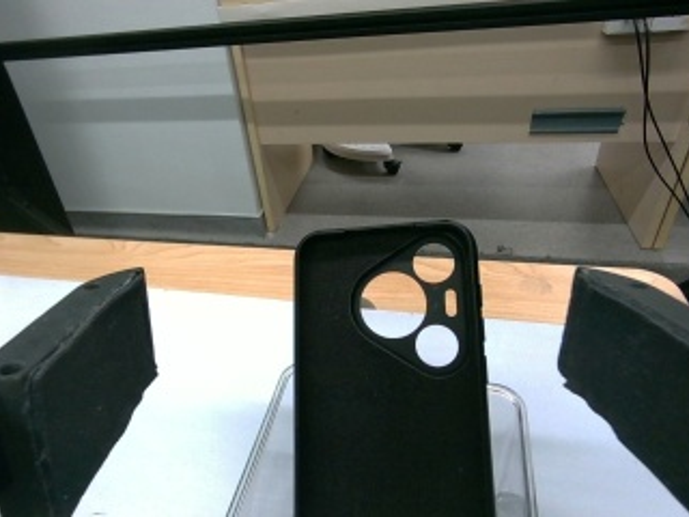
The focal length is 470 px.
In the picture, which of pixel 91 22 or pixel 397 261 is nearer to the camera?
pixel 397 261

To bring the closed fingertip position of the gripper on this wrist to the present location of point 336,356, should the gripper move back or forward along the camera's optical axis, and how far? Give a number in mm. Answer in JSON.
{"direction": "forward", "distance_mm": 89}

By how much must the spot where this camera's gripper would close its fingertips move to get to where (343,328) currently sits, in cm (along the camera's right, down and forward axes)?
(-0.3, 2.4, 9.1)

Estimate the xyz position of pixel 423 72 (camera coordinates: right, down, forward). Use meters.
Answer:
(0.203, -0.486, 1.234)

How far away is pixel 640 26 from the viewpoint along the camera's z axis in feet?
3.506

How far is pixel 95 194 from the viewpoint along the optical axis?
5.451 ft

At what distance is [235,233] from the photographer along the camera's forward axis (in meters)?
1.637

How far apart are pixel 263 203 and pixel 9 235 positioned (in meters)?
1.060

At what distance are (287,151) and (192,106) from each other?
1.385 feet

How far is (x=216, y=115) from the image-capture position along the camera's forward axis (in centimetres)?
138.5

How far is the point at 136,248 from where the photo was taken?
18.54 inches

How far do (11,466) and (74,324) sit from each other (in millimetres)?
21

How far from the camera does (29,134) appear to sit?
1255mm

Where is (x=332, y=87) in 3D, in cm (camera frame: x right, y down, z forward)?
(-3.5, -47.7, 130.1)

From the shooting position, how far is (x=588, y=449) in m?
0.245

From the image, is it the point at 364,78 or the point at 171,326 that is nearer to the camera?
the point at 171,326

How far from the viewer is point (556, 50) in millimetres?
1145

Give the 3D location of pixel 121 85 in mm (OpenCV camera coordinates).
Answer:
(-679, -528, 1378)

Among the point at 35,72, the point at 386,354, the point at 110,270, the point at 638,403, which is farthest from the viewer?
the point at 35,72

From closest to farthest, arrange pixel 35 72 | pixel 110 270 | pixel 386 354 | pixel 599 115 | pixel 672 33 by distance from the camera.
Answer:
pixel 386 354, pixel 110 270, pixel 672 33, pixel 599 115, pixel 35 72

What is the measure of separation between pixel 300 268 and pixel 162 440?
14.1 centimetres

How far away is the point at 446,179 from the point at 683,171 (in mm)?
777

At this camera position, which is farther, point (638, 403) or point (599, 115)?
point (599, 115)

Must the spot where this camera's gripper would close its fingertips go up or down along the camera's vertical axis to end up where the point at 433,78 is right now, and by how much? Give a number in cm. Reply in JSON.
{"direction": "up", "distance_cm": 47.7}

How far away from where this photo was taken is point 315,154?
7.031ft

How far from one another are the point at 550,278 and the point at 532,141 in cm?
102.0

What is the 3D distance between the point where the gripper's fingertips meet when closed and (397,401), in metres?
0.097
